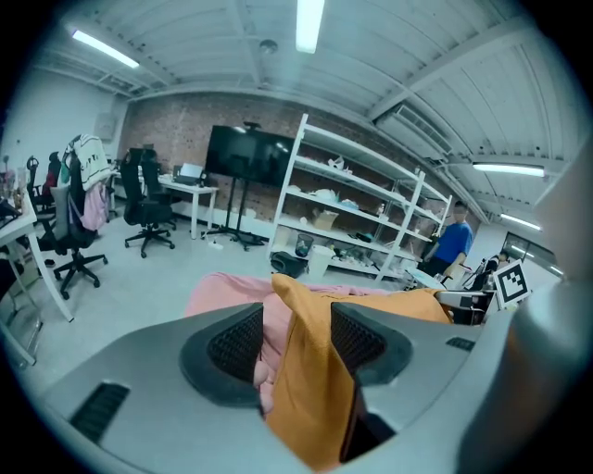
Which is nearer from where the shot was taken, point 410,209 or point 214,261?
point 214,261

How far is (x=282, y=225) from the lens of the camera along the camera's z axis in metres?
2.075

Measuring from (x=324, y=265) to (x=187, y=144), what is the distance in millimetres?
3171

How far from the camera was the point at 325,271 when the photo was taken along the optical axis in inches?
84.10

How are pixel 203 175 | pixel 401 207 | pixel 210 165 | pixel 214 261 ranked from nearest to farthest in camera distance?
pixel 214 261 < pixel 210 165 < pixel 203 175 < pixel 401 207

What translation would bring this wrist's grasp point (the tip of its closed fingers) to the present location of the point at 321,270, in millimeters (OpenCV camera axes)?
(305, 455, 1768)

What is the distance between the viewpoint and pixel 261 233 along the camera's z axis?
249.6 centimetres

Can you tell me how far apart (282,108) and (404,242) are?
362.6 cm

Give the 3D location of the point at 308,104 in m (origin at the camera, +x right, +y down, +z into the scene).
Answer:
(0.146, -2.167, 1.831)

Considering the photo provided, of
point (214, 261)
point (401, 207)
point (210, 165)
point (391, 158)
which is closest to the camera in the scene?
point (214, 261)

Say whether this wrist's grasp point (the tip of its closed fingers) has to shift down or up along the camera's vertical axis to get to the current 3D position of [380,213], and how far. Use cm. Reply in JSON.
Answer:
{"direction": "up", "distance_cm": 37.4}

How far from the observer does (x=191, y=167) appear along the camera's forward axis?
1757 mm

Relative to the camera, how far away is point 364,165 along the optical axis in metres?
2.197

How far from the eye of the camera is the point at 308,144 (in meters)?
2.080

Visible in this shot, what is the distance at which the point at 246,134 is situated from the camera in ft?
5.362

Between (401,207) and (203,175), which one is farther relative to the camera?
(401,207)

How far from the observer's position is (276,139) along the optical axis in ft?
5.544

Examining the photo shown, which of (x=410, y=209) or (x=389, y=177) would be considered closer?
(x=410, y=209)

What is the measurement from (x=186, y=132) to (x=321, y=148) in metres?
2.516

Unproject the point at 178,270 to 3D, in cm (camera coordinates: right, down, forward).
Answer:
(-126.6, 38.7, 117.5)

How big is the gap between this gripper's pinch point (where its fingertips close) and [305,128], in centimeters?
193.8

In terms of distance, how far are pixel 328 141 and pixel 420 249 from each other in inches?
128.23

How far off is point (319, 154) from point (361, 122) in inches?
38.27

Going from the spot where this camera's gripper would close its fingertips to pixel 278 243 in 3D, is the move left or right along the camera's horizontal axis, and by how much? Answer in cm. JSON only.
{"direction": "left", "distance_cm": 31.9}

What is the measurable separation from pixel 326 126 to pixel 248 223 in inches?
85.99

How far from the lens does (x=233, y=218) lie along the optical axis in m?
2.312

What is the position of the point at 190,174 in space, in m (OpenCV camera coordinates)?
(-1.701, -0.933, 1.770)
